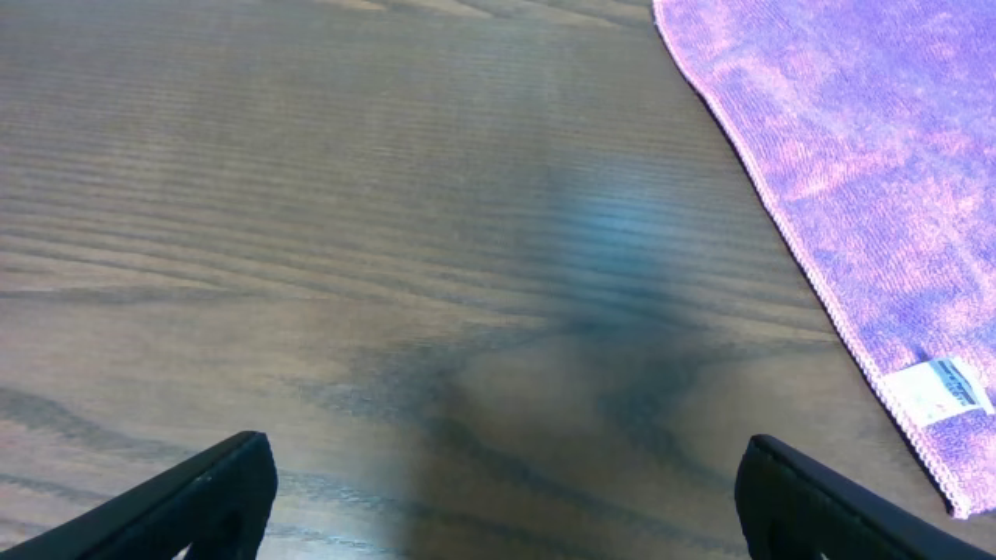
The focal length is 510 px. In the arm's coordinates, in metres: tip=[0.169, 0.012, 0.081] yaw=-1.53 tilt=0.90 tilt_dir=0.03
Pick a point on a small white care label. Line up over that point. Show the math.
Small white care label: pixel (936, 388)
Spot straight below the gripper: (493, 488)
Offset right in the picture ≈ 0.177 m
Offset up in the picture ≈ 0.039 m
Picture right, in the arm's axes = (cos(yaw), sin(yaw)) = (cos(-1.53), sin(-1.53)) = (0.041, -0.999)
Picture up, in the arm's axes = (-sin(yaw), cos(yaw)) = (0.999, 0.041)
Move = offset right × picture right + offset up × picture up = 0.177 × (0.041, -0.999) + 0.039 × (0.999, 0.041) = (0.046, -0.175) m
New position = tip + move = (0.169, 0.012) + (0.046, -0.175) = (0.215, -0.163) m
Length of the move = √(0.046² + (-0.175)²) = 0.181 m
Lined up to begin with (within 0.02 m)? 0.181 ≥ 0.02, so no
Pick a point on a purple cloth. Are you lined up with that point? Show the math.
Purple cloth: pixel (845, 84)
Spot straight below the gripper: (493, 488)
Offset right in the picture ≈ 0.188 m
Offset up in the picture ≈ 0.204 m
Picture right, in the arm's axes = (cos(yaw), sin(yaw)) = (cos(-1.53), sin(-1.53)) = (0.041, -0.999)
Picture up, in the arm's axes = (-sin(yaw), cos(yaw)) = (0.999, 0.041)
Move = offset right × picture right + offset up × picture up = 0.188 × (0.041, -0.999) + 0.204 × (0.999, 0.041) = (0.212, -0.179) m
New position = tip + move = (0.169, 0.012) + (0.212, -0.179) = (0.381, -0.167) m
Length of the move = √(0.212² + (-0.179)²) = 0.277 m
Lined up (within 0.02 m)? 0.277 ≥ 0.02, so no
